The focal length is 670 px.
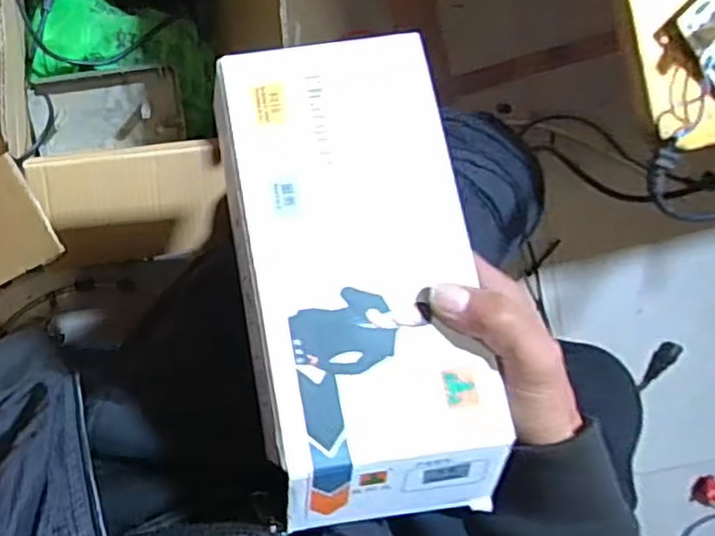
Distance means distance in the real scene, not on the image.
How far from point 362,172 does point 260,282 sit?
0.085 metres

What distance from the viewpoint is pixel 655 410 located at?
60.40 inches

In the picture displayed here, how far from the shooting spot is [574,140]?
40.36 inches

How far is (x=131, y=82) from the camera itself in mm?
679

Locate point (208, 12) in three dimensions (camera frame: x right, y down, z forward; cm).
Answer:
(-16.8, -29.4, 73.9)

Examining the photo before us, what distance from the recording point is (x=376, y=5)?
0.925 metres

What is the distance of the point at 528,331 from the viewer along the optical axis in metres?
0.372

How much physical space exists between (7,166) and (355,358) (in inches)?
12.61

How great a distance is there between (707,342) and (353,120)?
3.924 feet

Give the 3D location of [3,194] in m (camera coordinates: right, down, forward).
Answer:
(-0.283, -0.059, 0.491)

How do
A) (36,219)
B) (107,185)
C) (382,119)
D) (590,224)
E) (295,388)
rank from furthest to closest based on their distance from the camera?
(590,224)
(107,185)
(36,219)
(382,119)
(295,388)

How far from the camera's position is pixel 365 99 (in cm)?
39.3

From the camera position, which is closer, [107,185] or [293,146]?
[293,146]

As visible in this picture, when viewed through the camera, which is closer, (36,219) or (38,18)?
(36,219)

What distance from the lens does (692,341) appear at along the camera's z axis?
1.431 m

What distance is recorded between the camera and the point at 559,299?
3.596 feet

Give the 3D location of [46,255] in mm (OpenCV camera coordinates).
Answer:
(-250, -9, 505)

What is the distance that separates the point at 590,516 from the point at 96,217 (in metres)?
0.450

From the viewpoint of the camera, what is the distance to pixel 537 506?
40.3 centimetres

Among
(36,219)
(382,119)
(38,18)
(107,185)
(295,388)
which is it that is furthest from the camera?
(38,18)

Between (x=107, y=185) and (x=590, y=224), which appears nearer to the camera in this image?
(x=107, y=185)

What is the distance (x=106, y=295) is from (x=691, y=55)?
2.236 ft

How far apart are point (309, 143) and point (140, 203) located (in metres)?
0.295
